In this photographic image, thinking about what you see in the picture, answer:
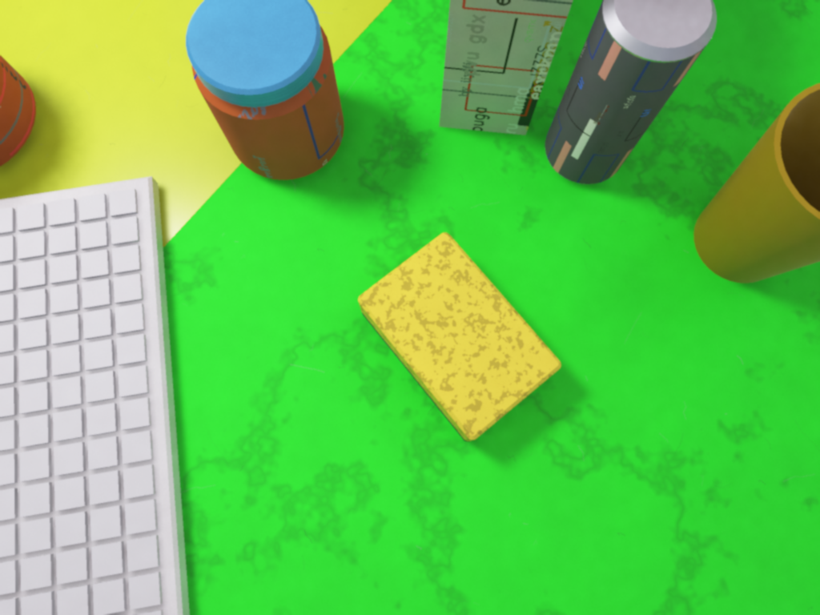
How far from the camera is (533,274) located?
0.39 m

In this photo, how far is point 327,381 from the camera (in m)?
0.37

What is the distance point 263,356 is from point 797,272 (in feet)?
1.12

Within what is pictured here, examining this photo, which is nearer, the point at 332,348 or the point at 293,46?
the point at 293,46

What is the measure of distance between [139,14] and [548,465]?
41.8 cm

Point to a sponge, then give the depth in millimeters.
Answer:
(457, 336), 345 millimeters

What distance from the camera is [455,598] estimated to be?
1.118 ft

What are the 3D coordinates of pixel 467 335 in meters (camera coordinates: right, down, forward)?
(0.032, 0.016, 0.346)

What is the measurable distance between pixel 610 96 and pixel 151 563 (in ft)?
1.13

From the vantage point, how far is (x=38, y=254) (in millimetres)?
373

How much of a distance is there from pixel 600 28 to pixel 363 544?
29.8cm

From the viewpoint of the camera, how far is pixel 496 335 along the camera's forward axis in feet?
1.13

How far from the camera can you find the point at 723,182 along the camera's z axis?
1.328ft

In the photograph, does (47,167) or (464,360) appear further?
(47,167)

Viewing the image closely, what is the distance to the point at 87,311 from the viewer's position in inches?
14.46

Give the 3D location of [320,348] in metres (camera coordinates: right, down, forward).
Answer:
(-0.055, 0.025, 0.376)

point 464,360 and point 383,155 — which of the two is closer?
point 464,360

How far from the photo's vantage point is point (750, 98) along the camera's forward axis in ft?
1.38
